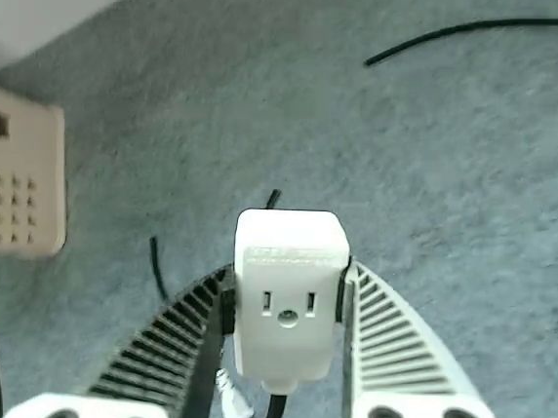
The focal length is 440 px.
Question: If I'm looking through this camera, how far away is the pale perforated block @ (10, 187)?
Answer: 35.6 centimetres

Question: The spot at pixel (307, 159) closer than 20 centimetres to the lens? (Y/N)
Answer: N

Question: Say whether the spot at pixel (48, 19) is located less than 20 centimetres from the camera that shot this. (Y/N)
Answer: N

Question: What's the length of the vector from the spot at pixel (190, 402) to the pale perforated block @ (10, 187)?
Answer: 34.2 centimetres

